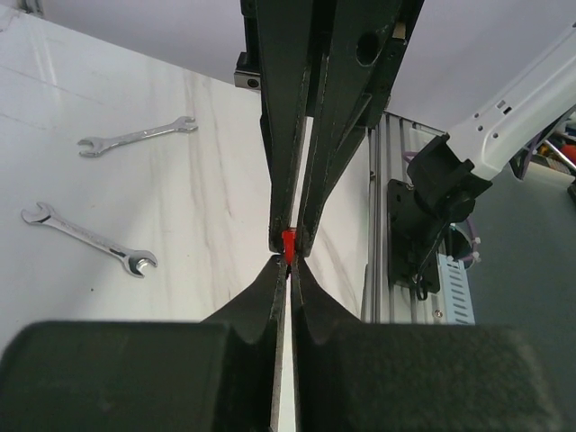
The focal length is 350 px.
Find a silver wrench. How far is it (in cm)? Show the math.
Pixel: (135, 260)
Edges: (38, 212), (144, 265)
Size in pixels = sqrt((144 - 38)**2 + (265 - 212)**2) = 119 px
True size ~ 13.5 cm
Depth = focal length * true size / size in pixels = 350 * 13.5 / 119 = 39.7 cm
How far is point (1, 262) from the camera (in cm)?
34.7
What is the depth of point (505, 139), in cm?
36.7
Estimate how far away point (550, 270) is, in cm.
56.4
